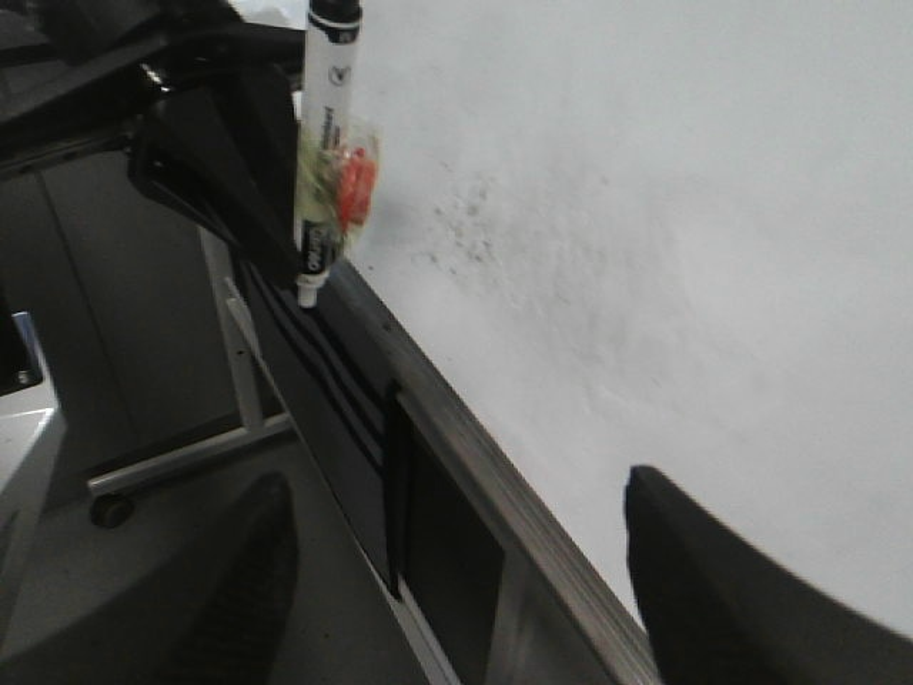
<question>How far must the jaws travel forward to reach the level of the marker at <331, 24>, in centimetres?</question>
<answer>11.2</answer>
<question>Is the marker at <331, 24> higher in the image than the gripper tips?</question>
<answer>yes</answer>
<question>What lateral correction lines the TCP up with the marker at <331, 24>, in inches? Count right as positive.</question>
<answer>-1.4</answer>
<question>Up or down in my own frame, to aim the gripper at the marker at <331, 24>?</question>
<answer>up</answer>
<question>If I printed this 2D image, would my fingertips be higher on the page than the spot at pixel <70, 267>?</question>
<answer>no</answer>
